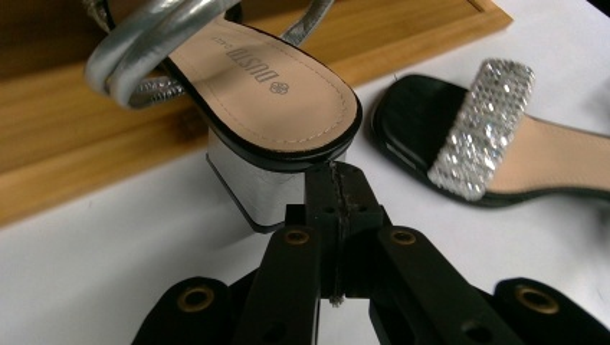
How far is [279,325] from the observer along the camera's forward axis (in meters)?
0.049

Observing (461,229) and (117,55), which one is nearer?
(117,55)

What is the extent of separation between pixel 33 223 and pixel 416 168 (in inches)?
7.74

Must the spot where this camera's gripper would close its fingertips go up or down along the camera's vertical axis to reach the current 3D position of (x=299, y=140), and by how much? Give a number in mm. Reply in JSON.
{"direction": "up", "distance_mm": 18}

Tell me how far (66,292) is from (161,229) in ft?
0.145

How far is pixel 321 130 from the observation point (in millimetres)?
100

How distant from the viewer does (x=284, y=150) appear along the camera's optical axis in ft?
0.311

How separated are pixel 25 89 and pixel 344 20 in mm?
214

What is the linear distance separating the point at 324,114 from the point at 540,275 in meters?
0.174

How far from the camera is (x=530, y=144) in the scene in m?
0.204

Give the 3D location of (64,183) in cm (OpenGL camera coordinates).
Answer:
(-11.2, -0.5, -14.4)

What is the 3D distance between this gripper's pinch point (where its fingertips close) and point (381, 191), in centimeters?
8.2

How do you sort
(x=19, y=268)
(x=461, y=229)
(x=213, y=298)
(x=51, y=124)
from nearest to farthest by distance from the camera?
(x=213, y=298) < (x=19, y=268) < (x=51, y=124) < (x=461, y=229)

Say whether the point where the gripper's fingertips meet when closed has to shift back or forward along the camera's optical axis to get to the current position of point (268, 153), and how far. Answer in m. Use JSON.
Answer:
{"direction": "back", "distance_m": 0.020}

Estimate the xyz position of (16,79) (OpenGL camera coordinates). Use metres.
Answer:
(-0.157, 0.051, -0.169)

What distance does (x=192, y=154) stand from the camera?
0.173 metres

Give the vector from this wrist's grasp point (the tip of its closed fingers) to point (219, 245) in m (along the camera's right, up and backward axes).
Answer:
(-0.052, -0.028, -0.041)

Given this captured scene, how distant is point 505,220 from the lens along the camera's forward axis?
196 mm

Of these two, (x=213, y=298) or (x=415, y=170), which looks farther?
(x=415, y=170)

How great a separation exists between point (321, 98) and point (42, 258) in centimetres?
13.9

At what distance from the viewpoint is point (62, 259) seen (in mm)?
138

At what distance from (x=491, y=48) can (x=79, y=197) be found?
12.99 inches

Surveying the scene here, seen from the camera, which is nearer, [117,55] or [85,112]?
[117,55]

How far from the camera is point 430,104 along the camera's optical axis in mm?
201

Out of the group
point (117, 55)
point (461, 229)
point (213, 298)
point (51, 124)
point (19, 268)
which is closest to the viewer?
point (213, 298)

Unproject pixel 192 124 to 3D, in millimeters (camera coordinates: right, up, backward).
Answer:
(-62, 27, -172)

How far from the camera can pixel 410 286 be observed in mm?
57
